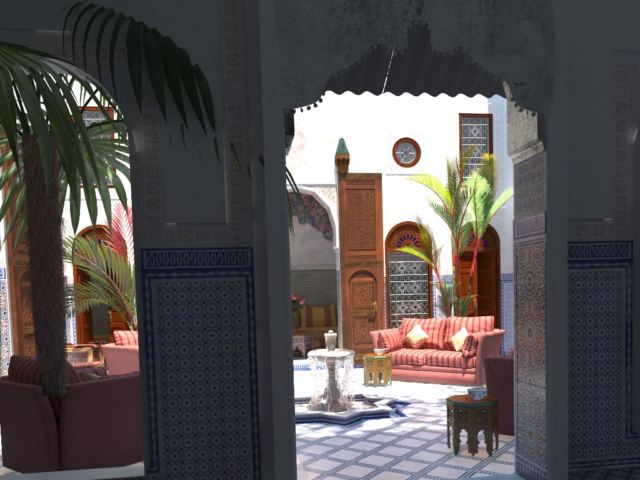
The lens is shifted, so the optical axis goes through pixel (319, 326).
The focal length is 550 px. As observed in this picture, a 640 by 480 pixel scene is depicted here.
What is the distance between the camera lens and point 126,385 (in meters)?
3.11

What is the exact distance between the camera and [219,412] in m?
2.41

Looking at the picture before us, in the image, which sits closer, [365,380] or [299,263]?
[365,380]

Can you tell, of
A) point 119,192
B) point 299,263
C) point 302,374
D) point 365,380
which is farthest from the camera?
point 299,263

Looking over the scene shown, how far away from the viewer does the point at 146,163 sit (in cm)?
231

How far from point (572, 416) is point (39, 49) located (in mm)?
2857

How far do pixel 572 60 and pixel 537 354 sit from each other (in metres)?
1.38

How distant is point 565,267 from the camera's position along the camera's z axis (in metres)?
2.29

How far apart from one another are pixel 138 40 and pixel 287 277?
1.13 meters

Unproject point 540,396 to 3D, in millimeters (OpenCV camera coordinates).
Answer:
(957, 303, 2370)

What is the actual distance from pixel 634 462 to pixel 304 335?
18.1ft

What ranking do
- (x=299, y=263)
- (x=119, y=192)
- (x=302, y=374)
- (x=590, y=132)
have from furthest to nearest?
(x=299, y=263)
(x=302, y=374)
(x=119, y=192)
(x=590, y=132)

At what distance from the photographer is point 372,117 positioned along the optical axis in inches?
279

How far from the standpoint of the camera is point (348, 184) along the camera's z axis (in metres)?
7.02

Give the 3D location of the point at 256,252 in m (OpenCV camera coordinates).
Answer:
(-0.28, -0.33, 2.40)

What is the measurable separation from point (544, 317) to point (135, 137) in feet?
6.17

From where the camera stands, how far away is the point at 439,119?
721 cm

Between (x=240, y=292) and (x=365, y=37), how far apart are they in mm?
1138

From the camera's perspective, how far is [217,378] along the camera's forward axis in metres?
2.39

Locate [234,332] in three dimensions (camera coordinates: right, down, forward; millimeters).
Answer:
(-373, 28, 2395)

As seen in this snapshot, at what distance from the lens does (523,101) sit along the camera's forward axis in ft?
7.31

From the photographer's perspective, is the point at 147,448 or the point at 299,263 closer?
the point at 147,448

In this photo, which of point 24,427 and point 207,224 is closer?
point 207,224
